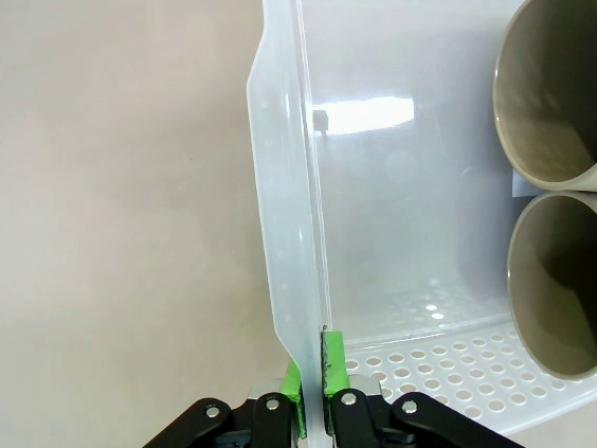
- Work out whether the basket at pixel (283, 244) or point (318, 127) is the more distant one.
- point (318, 127)
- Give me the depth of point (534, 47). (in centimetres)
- Depth: 13.9 centimetres.
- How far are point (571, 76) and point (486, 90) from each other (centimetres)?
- Best guess: 4.8 centimetres.
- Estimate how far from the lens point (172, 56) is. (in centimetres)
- 18.1 centimetres from the camera.
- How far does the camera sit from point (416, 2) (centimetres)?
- Somewhere near 16.6 centimetres.
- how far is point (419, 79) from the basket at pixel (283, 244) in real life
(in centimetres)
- They're about 12.2 centimetres apart.
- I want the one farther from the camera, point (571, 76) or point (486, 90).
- It would be point (486, 90).
